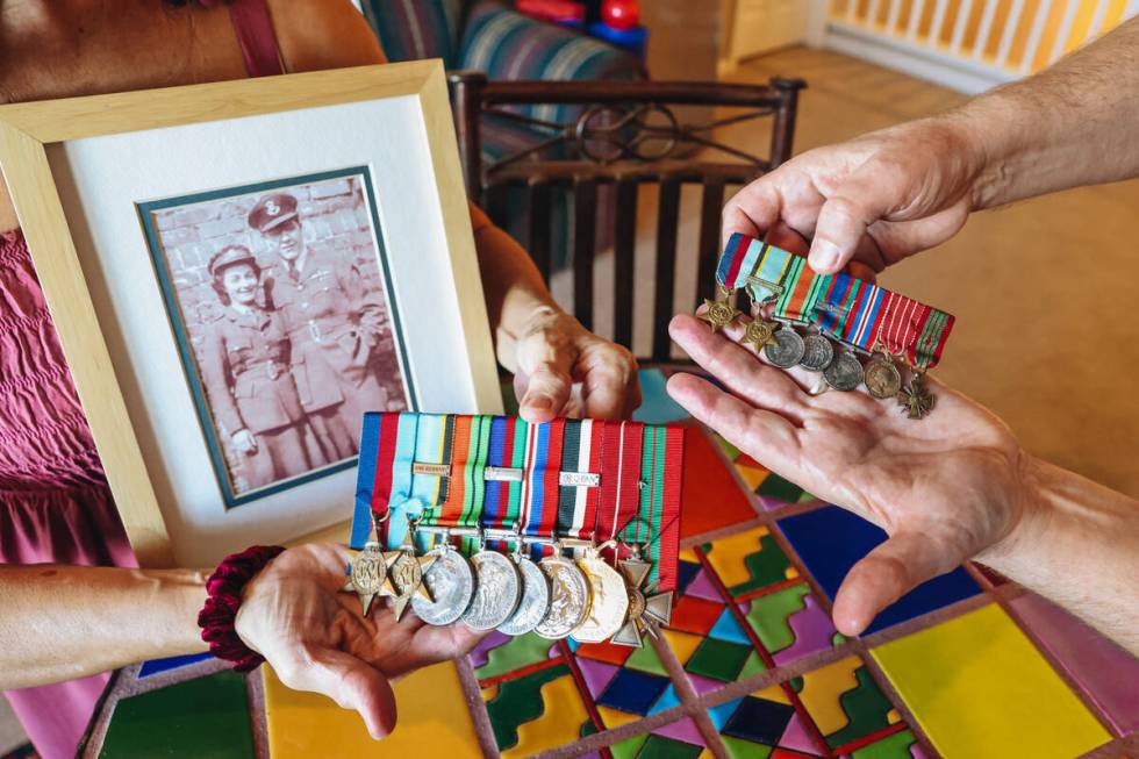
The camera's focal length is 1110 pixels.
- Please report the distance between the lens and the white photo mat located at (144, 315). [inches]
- approx. 22.2 in
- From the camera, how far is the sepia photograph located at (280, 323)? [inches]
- approx. 23.9 in
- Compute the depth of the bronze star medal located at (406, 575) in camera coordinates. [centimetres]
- approx. 54.2 cm
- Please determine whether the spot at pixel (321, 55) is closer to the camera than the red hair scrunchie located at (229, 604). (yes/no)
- no
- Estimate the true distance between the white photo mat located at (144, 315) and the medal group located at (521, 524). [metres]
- approx. 0.218 m
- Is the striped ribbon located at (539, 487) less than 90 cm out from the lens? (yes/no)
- yes
